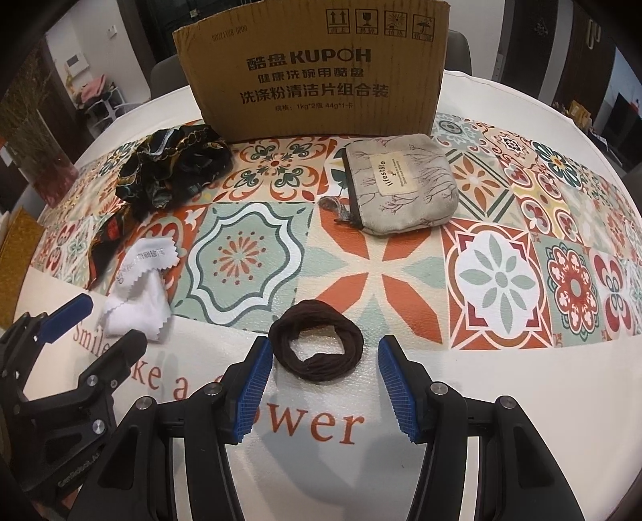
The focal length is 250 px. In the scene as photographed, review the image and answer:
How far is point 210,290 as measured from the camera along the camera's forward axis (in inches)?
6.04

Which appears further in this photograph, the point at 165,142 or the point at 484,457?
the point at 165,142

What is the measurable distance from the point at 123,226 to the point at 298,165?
0.591 feet

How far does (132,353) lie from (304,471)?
0.376 feet

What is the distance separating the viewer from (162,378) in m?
0.128

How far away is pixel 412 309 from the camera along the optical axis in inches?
5.39

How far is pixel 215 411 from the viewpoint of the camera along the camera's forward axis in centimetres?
6.7

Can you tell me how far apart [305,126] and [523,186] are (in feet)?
0.753

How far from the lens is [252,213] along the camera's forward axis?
0.592 ft

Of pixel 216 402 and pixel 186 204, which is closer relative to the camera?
pixel 216 402

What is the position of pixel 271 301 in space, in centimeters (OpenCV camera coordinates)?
(-3.2, 1.6, 14.6)

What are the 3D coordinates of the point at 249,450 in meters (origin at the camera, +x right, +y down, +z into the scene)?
(-0.041, 0.096, 0.107)

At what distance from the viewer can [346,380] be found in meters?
0.123

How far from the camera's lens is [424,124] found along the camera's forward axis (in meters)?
0.187

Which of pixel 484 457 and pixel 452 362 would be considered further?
pixel 452 362

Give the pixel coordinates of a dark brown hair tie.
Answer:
(316, 345)

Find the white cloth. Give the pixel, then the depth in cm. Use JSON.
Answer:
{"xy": [138, 296], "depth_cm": 14.4}

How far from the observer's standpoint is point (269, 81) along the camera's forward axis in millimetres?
163

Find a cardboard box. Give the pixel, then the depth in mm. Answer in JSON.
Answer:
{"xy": [313, 72], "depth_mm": 154}

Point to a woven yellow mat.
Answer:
(20, 249)

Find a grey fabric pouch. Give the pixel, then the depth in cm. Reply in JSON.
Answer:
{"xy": [401, 188], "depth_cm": 16.4}

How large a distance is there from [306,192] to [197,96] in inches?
6.19
